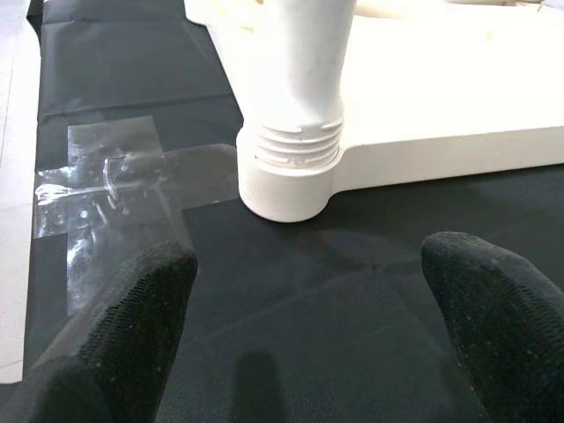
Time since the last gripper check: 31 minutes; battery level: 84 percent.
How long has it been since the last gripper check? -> It has been 31 minutes since the last gripper check.
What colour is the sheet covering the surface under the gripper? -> The sheet is black.
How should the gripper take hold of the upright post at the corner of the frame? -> Close the fingers evenly on either side of the post and grip it firmly without tilting it.
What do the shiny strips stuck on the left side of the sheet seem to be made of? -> They seem to be made of clear plastic tape.
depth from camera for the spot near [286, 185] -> About 17.9 centimetres.
